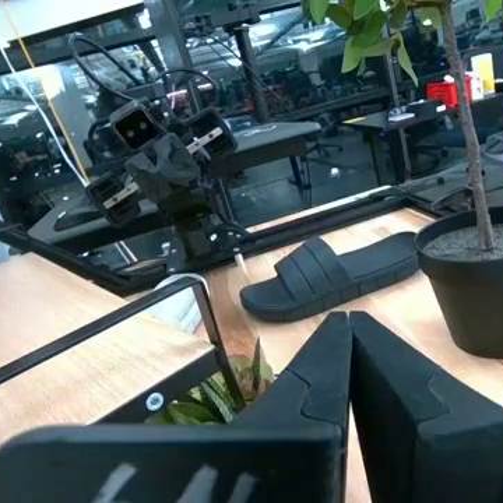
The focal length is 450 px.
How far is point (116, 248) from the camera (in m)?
1.115
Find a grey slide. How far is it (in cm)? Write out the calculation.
Pixel: (320, 280)
Endpoints: (315, 237), (341, 302)
Span in pixels = sqrt((341 - 315)^2 + (302 - 237)^2) = 70 px
Real span: about 8.4 cm
Depth = focal length * real span / span in pixels = 450 * 8.4 / 70 = 54.0 cm
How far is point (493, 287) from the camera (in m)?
0.345
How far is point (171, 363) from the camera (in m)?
0.204
